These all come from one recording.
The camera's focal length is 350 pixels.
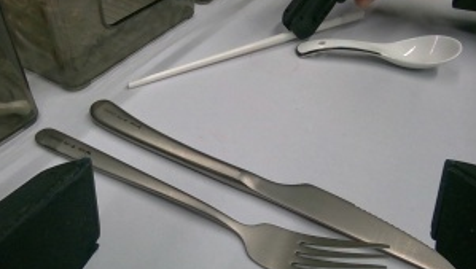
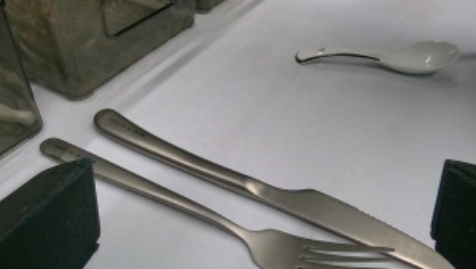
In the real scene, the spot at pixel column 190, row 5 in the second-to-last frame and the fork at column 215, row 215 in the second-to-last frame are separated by 8 inches, point to point.
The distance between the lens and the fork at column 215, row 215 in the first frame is 7 inches.
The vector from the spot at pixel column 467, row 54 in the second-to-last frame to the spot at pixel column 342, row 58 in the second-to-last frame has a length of 5 inches.
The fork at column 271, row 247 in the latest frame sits 7 inches from the camera.
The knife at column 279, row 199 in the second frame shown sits 7 inches from the camera.
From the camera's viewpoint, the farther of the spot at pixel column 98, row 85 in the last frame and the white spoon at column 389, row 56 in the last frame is the white spoon at column 389, row 56 in the last frame.
